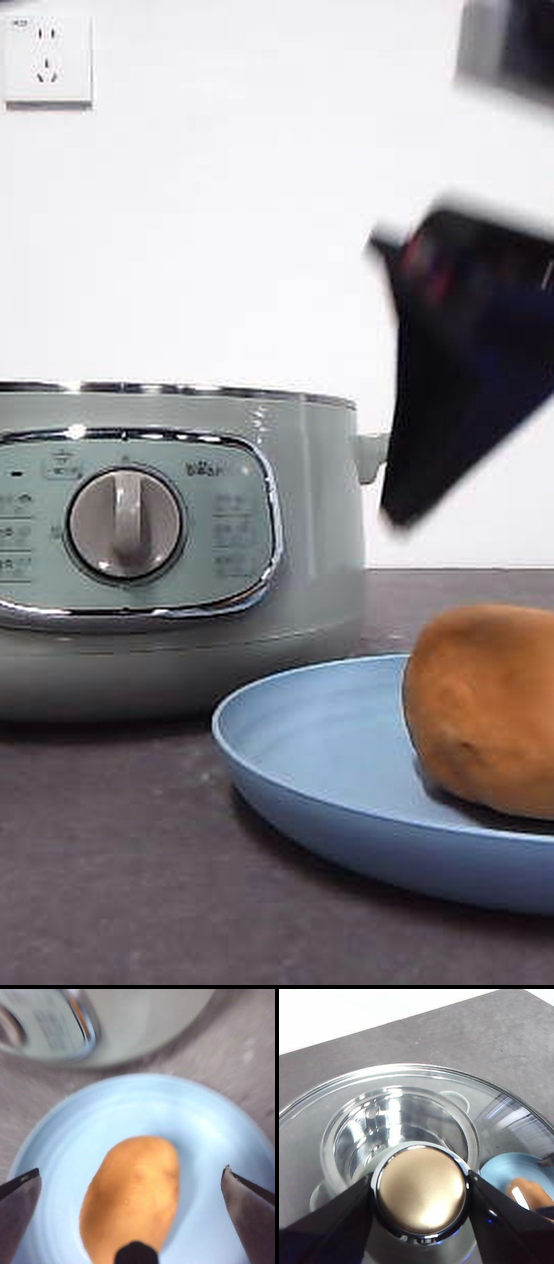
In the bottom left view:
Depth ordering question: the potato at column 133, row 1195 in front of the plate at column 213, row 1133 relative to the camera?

yes

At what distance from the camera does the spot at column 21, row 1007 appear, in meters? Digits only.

0.147

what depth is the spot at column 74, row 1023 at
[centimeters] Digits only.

15.6

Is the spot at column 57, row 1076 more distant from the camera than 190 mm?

yes

